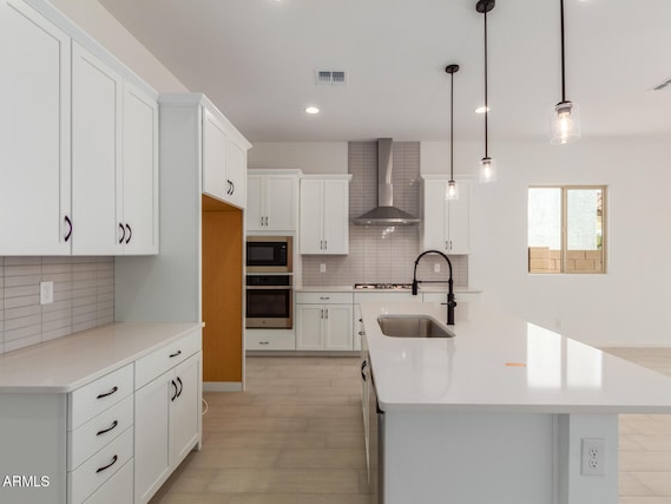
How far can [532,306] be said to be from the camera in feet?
17.2

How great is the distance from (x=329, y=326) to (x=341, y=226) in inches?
50.8

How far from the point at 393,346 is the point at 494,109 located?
3386 millimetres

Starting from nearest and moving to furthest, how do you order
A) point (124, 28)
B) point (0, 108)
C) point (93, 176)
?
1. point (0, 108)
2. point (93, 176)
3. point (124, 28)

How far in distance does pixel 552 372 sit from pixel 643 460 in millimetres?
1763

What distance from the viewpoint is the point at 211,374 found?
12.1ft

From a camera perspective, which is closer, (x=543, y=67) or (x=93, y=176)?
(x=93, y=176)

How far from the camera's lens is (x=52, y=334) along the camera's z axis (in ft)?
6.87

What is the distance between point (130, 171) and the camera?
2.25 meters

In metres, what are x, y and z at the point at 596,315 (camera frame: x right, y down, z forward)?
(3.56, 0.87, 5.18)

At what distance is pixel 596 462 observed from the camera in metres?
1.16

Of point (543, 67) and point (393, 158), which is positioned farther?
point (393, 158)

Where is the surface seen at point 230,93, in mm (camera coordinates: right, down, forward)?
(-1018, -1539, 3770)

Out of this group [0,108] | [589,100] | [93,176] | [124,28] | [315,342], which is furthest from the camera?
[315,342]

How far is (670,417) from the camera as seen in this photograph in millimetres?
3038

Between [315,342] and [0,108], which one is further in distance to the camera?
[315,342]

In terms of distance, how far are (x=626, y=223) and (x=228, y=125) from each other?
210 inches

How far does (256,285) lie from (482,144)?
3.62 m

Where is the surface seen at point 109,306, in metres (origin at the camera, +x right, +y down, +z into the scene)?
(-1.48, 0.35, 2.55)

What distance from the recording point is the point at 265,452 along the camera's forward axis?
8.34 feet

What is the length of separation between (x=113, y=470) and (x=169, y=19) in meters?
2.65

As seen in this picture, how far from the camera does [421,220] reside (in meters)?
5.09

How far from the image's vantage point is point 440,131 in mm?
4871
